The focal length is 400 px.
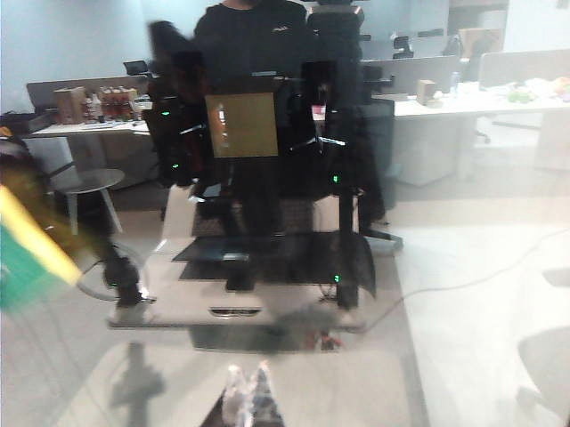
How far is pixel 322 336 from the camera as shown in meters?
1.037

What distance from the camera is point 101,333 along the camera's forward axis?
1110mm

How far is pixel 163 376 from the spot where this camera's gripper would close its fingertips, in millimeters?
961

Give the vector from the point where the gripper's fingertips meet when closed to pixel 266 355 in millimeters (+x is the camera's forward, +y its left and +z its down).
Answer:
(893, 48, 313)

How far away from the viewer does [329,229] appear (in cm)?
144.5

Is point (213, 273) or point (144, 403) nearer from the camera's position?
point (144, 403)

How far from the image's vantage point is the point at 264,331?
106.2 cm

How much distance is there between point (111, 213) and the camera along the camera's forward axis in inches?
135.69

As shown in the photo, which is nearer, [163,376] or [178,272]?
[163,376]

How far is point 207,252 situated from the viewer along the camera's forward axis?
4.432 ft

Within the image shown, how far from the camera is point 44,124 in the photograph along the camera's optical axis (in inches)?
143.77

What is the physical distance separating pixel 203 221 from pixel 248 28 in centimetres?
71.5

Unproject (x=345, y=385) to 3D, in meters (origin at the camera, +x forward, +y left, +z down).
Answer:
(0.896, -0.121, 0.383)

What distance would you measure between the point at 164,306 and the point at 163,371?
0.726ft

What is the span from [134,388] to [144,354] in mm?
107

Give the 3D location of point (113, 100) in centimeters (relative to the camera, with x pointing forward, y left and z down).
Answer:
(377.2, 163.6, -103.1)

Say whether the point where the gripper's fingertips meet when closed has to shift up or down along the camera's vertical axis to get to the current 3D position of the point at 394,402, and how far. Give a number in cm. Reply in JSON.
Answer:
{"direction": "down", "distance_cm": 36.2}

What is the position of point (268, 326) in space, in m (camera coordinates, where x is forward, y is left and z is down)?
(1.060, 0.057, 0.299)

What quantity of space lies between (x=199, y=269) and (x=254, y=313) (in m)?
0.286

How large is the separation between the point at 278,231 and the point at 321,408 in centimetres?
70.8

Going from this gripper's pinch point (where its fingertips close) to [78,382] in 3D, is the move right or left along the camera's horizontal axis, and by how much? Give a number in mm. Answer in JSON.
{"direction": "left", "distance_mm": 485}

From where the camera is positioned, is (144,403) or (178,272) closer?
(144,403)

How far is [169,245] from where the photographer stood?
146.3 cm

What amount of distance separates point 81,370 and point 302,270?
630 millimetres

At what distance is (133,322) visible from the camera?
3.609 feet
